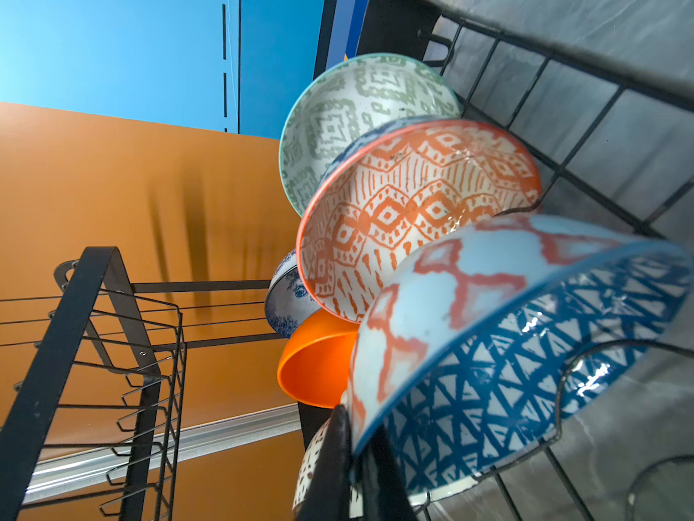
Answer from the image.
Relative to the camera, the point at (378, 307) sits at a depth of 9.1 cm.
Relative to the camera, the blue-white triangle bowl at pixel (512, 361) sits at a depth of 13.8 cm.
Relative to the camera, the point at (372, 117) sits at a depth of 17.4 cm.
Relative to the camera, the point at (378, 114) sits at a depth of 17.4 cm.
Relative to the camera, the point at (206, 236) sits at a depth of 34.7 cm.
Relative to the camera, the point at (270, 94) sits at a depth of 26.9 cm.
